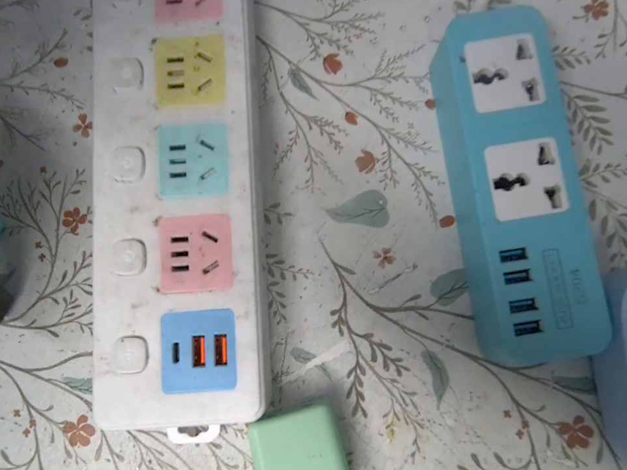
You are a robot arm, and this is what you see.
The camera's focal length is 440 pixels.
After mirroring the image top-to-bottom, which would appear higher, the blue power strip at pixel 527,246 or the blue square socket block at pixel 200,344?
The blue square socket block.
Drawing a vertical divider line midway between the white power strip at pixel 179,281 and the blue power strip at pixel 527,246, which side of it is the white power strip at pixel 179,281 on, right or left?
Left.
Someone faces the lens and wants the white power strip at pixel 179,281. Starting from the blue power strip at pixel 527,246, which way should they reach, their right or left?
Right.
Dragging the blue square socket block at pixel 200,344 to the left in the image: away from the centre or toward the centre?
Away from the centre.
